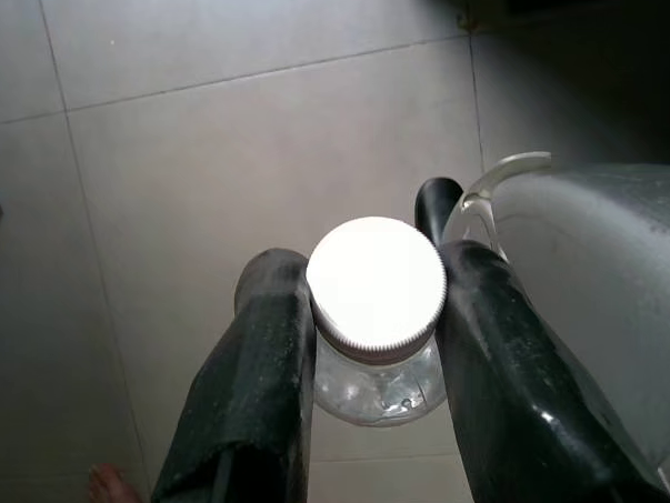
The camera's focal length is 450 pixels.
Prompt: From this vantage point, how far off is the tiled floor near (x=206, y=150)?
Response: 25.5 inches.

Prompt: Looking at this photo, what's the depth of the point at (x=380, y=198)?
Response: 24.5 inches.

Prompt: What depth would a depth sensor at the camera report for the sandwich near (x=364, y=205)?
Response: I can't answer that: there isn't a sandwich in the photo.

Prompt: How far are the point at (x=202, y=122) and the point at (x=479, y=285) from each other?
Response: 25.0 inches.

